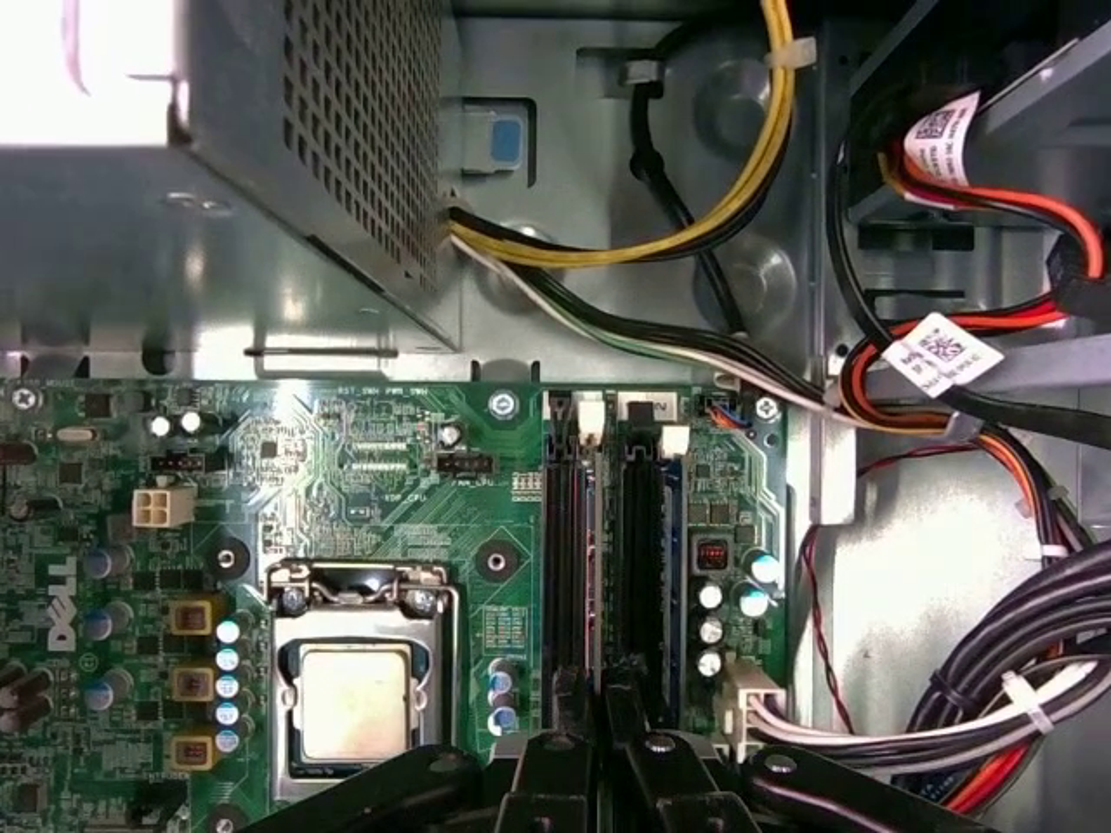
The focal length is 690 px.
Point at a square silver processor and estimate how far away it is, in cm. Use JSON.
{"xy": [353, 715], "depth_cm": 18.5}
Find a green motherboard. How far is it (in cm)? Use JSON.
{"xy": [275, 585], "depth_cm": 18.8}
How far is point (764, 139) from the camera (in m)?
0.135
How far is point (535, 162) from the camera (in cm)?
20.2
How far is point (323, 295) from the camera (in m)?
0.111
